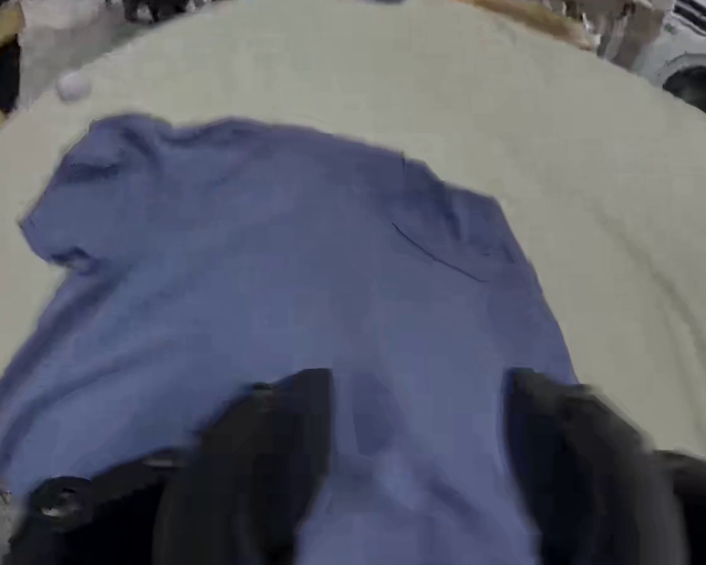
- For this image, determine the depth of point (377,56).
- 42.2 centimeters.
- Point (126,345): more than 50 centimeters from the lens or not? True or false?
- False.
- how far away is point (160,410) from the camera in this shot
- 18.4 centimeters.
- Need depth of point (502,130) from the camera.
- 35.1 centimeters.
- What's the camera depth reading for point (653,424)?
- 18.9 centimeters.
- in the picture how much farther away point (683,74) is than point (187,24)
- 27.1 centimeters.
